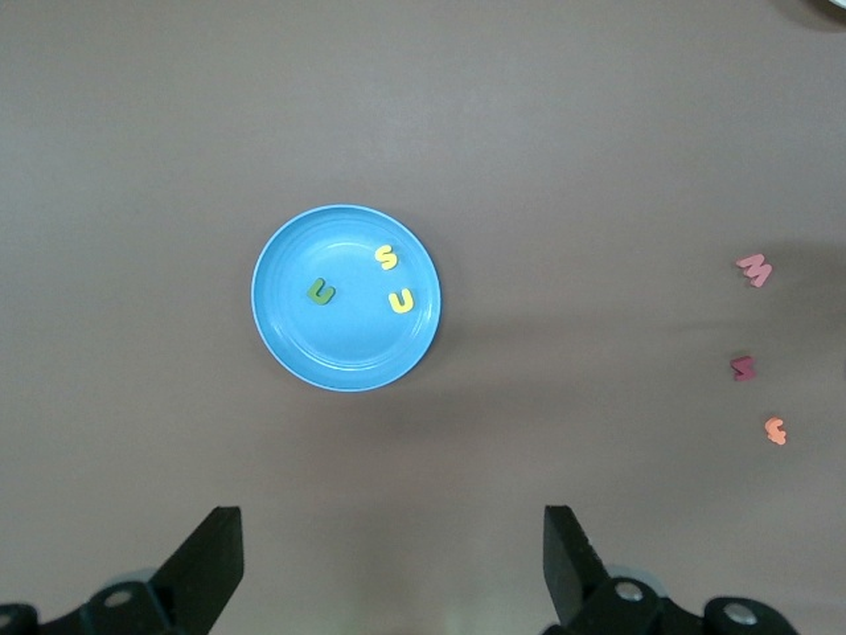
What is the fingertip distance to the blue plate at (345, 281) (cm)? Return JSON.
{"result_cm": 40.5}
